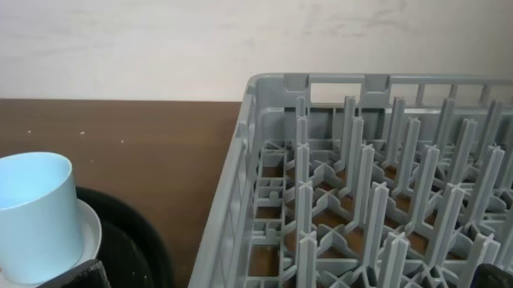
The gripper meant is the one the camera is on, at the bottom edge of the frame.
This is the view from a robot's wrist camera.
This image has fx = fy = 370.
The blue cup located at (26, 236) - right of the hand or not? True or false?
false
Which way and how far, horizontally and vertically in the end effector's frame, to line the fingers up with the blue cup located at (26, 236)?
7.2 in left and 3.8 in down
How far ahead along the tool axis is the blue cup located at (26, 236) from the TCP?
5.4 in
